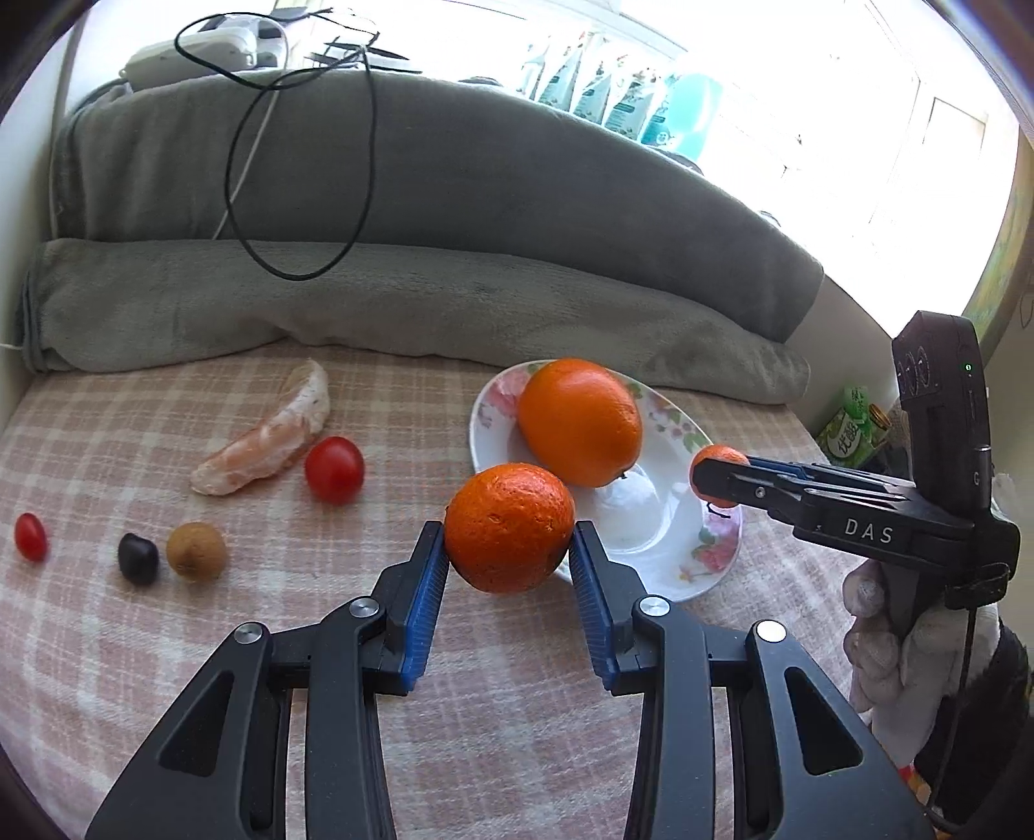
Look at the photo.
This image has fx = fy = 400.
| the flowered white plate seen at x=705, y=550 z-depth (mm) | 202 |
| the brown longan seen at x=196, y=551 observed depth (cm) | 12.3 |
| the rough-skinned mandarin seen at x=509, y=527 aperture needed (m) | 0.037 |
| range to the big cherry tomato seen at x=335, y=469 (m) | 0.174 |
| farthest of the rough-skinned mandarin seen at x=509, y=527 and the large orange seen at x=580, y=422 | large orange |
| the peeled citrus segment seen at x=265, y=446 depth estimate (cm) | 17.3 |
